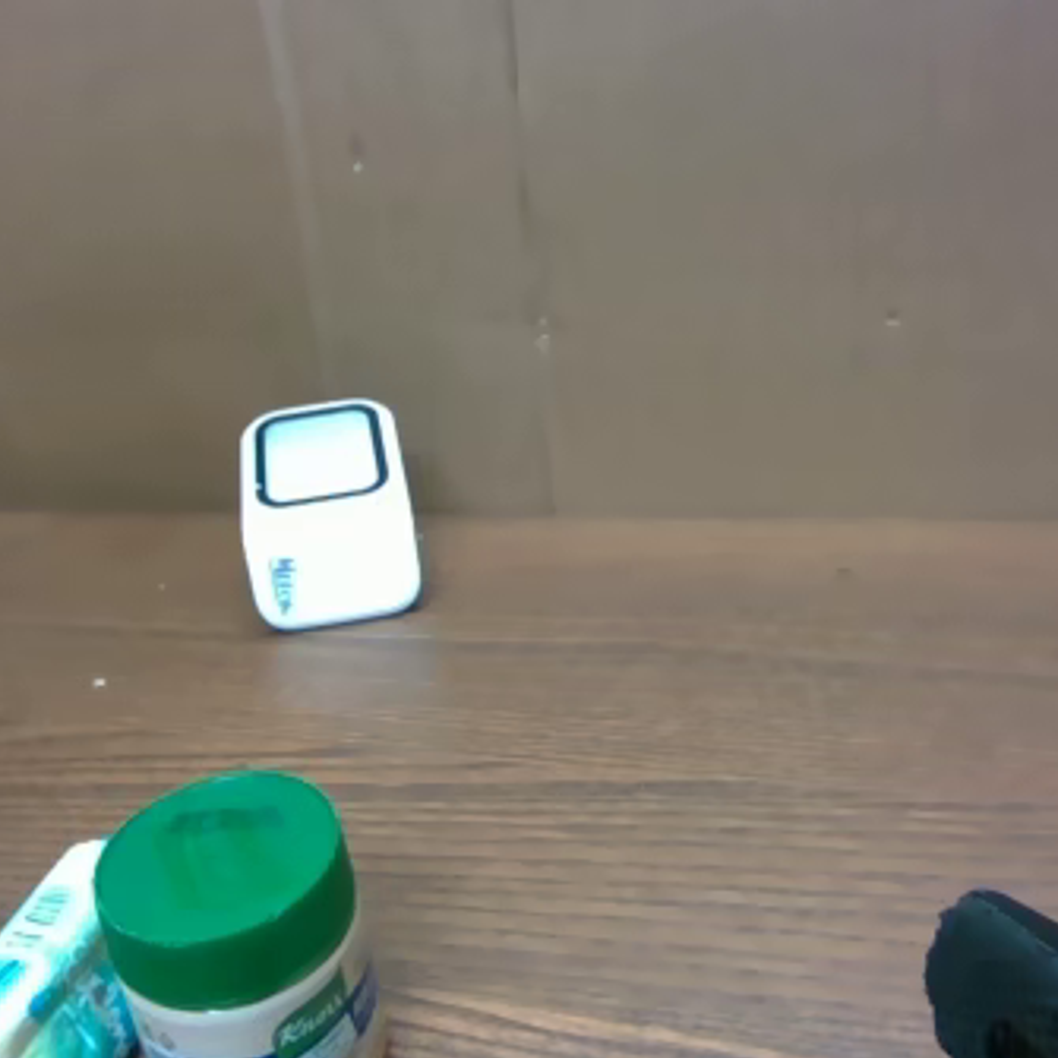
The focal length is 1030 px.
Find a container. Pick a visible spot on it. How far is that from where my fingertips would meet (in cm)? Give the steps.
Where the fingertips would meet: at (443, 939), depth ≈ 9.5 cm
Container: at (225, 879), depth ≈ 25.7 cm
Ahead = object depth − fingertip depth = 25.7 − 9.5 = 16.2 cm
Right of the fingertips ≈ -5.5 cm
Down from the fingertips ≈ 4.5 cm
Distance = √(ahead² + right² + down²) = √(16.2² + (-5.5)² + 4.5²) = 17.7 cm
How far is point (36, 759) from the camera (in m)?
0.47
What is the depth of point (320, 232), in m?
0.63
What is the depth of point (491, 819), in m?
0.40
